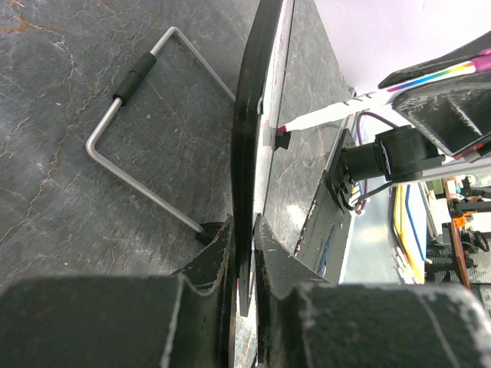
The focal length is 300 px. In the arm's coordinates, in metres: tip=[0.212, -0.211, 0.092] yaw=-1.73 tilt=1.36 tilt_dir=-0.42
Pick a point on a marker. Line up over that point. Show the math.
Marker: pixel (336, 111)
Going straight down, the gripper lands at: (145, 244)
Error right in the picture ≈ 0.044 m
Error up in the picture ≈ 0.073 m
Picture right, in the arm's axes = (cos(yaw), sin(yaw)) = (cos(-1.73), sin(-1.73)) = (-0.159, -0.987)
Picture up, in the arm's axes = (-sin(yaw), cos(yaw)) = (0.987, -0.159)
Move = error right * picture right + error up * picture up = 0.044 * (-0.159, -0.987) + 0.073 * (0.987, -0.159) = (0.065, -0.055) m
New position = tip + move = (0.212, -0.211) + (0.065, -0.055) = (0.277, -0.266) m
Distance to move = sqrt(0.065^2 + (-0.055)^2) = 0.085 m
Lined up before moving (within 0.02 m)? 0.085 >= 0.02, so no
